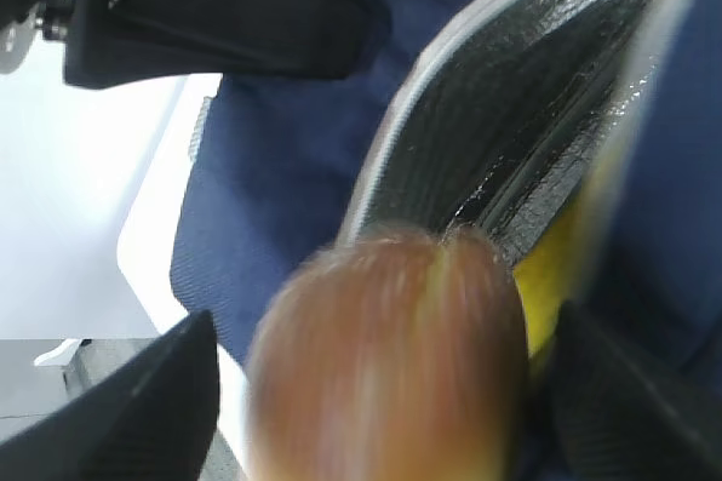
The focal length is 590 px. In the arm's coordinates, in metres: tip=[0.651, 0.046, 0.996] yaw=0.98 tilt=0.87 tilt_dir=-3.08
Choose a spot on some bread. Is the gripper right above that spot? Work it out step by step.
Bread: at (388, 379)
Going straight down, the gripper lands at: (384, 349)
Error right in the picture: about 0.011 m
Error up in the picture: about -0.006 m
Picture right, in the arm's axes = (cos(yaw), sin(yaw)) = (cos(0.98), sin(0.98)) = (0.557, 0.830)
Picture up, in the arm's axes = (-sin(yaw), cos(yaw)) = (-0.830, 0.557)
Move = error right * picture right + error up * picture up = 0.011 * (0.557, 0.830) + (-0.006) * (-0.830, 0.557) = (0.011, 0.006) m
New position = tip + move = (0.651, 0.046) + (0.011, 0.006) = (0.662, 0.052) m
Distance to move = sqrt(0.011^2 + 0.006^2) = 0.013 m
Lined up (within 0.02 m)? 0.013 < 0.02, so yes
